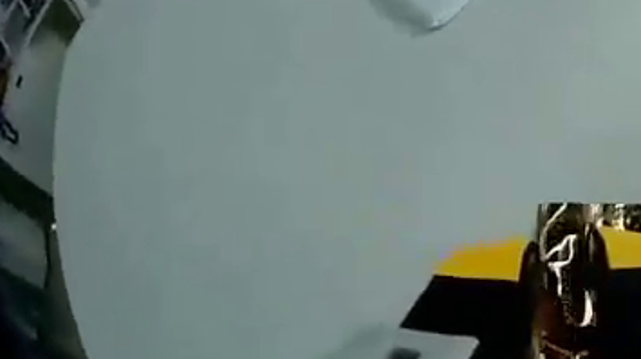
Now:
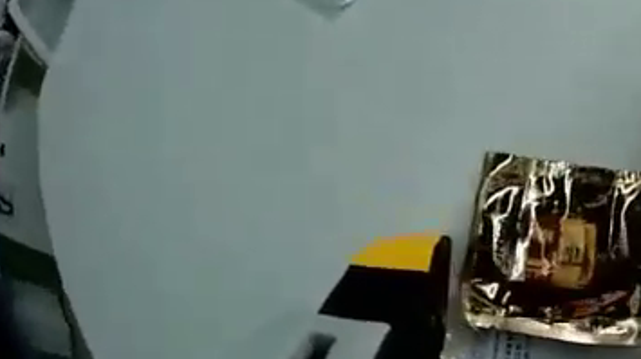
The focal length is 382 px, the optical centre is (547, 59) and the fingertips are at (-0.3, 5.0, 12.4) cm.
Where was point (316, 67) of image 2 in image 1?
[400, 85]
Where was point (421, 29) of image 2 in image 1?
[515, 63]
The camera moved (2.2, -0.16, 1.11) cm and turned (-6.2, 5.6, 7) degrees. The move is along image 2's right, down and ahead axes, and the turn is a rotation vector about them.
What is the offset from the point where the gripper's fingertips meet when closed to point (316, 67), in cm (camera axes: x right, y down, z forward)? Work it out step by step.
Match in image 1: (400, 85)
Lens distortion: too large to triangulate
Estimated depth ~ 15.2 cm
Right of the camera ~ -10.5 cm
Down from the camera ~ 0.4 cm
From the fingertips = (right, down, depth) - fingertips = (-10.5, 0.4, 15.2) - (-0.3, 5.0, 12.4) = (-10.2, -4.6, 2.8) cm
Would closing now pinch that exact spot? no
